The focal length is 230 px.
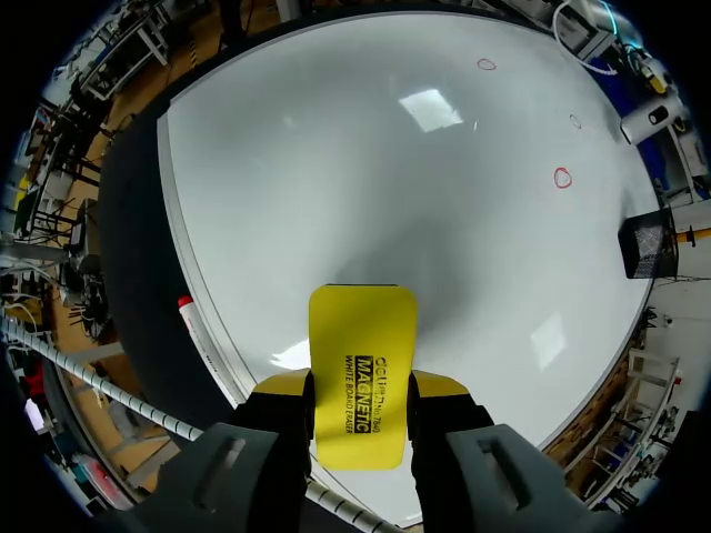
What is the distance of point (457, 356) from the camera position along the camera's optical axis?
154mm

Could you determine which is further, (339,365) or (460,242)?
(460,242)

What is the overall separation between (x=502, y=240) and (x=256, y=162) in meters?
0.202

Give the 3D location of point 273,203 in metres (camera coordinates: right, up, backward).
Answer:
(-0.062, 0.049, -0.155)

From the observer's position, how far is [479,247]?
0.515 ft

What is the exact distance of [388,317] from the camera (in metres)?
0.095

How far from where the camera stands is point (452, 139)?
0.526 feet

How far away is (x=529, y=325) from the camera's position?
0.510ft

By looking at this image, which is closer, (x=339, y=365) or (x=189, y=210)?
(x=339, y=365)

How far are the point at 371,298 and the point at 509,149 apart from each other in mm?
192

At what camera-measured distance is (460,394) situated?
76mm

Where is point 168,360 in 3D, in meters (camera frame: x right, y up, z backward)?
(-0.173, -0.080, -0.146)

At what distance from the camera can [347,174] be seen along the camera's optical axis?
0.515 feet

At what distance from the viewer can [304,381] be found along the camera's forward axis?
3.41 inches

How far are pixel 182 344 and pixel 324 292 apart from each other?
0.500ft

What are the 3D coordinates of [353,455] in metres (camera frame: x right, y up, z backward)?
(-0.004, -0.093, -0.092)

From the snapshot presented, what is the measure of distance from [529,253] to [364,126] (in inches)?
6.67

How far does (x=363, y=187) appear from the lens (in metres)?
0.157

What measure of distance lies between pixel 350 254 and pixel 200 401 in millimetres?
183

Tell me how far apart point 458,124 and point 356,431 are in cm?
23.1

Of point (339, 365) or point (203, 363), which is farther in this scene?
point (203, 363)
